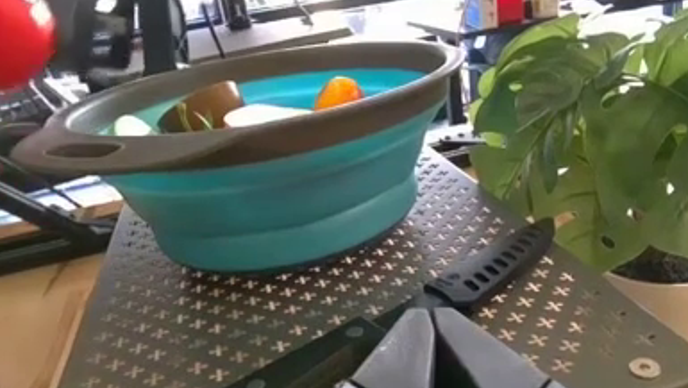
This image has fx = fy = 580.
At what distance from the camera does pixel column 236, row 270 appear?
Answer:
10.5 in.
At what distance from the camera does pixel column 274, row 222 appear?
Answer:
9.7 in.
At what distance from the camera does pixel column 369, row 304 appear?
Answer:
9.4 in.
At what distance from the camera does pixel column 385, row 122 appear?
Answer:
9.1 in.
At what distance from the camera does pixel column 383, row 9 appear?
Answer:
139.6 in.
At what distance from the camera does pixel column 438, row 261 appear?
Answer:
10.4 in.
